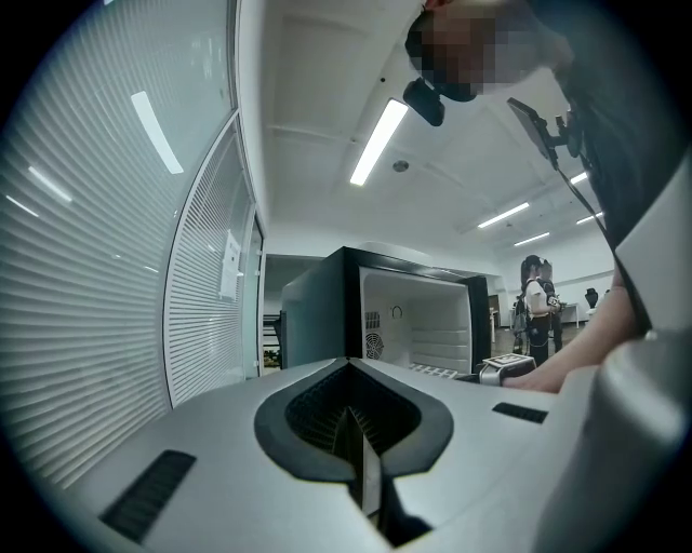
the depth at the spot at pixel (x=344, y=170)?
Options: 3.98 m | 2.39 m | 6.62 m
2.39 m
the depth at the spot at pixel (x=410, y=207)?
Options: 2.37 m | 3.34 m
3.34 m
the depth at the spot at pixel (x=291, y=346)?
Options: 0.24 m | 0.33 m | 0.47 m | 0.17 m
0.33 m
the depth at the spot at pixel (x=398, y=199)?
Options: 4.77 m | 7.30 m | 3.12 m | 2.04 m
3.12 m
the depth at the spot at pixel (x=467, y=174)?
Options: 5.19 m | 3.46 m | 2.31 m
2.31 m
